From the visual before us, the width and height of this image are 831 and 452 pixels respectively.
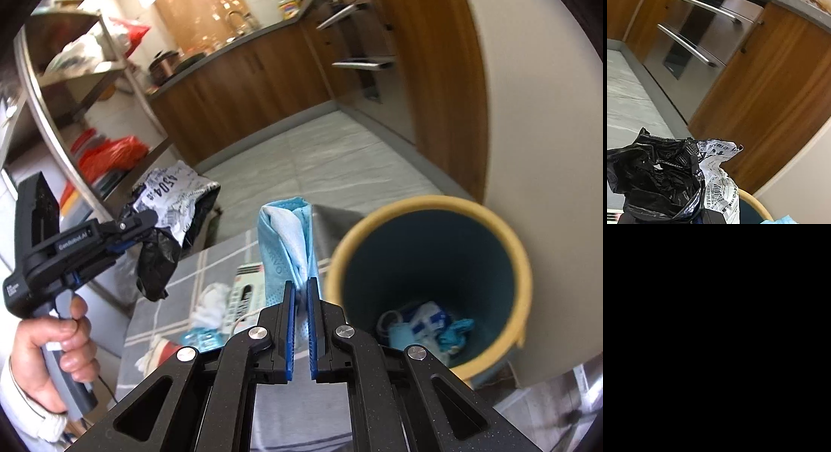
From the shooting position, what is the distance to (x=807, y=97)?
55.3 cm

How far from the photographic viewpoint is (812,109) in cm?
54.1

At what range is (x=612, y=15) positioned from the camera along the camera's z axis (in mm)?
1230

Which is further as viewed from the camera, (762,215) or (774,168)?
(774,168)

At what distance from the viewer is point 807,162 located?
17.02 inches

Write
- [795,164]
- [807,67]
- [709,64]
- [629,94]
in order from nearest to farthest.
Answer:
[795,164] → [807,67] → [709,64] → [629,94]

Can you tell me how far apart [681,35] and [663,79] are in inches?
10.38

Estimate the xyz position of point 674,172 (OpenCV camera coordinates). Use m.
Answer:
(-0.023, 0.031, 0.096)

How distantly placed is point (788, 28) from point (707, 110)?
45.3 centimetres

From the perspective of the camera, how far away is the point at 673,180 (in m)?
0.09

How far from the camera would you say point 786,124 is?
23.16 inches

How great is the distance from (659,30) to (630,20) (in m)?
0.51

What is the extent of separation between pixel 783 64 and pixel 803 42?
0.10 m

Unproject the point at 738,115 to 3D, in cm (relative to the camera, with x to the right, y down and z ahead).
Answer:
(7.1, 0.9, 70.2)

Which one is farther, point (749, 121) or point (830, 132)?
point (749, 121)

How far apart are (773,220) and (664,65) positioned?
906 millimetres

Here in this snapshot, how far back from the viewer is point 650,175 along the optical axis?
9.2 cm

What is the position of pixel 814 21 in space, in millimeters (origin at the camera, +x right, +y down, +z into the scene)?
(322, -301, 537)

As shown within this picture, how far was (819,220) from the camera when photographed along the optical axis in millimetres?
381

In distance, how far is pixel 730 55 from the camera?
74.8 cm

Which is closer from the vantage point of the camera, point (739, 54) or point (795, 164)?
point (795, 164)

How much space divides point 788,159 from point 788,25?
437 mm

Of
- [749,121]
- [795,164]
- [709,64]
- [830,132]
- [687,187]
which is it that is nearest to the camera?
[687,187]
